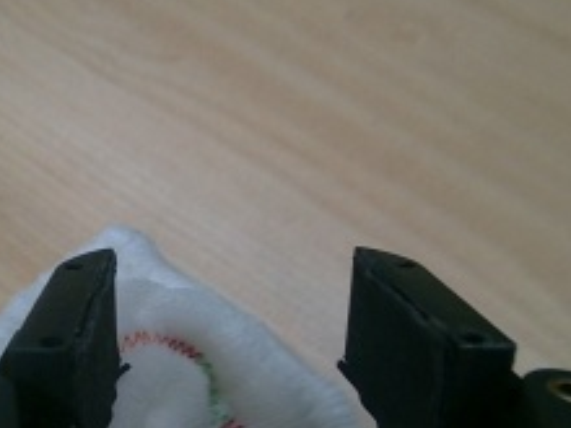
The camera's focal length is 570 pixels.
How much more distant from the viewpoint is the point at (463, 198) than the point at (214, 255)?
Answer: 2.7 centimeters.
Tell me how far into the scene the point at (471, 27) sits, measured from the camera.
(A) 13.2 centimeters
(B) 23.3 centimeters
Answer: B
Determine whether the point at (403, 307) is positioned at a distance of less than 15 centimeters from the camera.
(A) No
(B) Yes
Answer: B
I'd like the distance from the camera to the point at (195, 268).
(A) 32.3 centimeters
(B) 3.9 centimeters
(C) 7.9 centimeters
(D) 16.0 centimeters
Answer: D
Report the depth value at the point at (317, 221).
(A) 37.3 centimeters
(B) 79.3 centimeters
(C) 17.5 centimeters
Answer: C
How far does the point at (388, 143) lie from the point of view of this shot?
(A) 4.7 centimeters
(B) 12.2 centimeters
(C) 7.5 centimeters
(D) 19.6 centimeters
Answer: D
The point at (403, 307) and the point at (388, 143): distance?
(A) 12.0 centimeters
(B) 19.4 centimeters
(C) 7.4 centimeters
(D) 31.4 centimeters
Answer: A
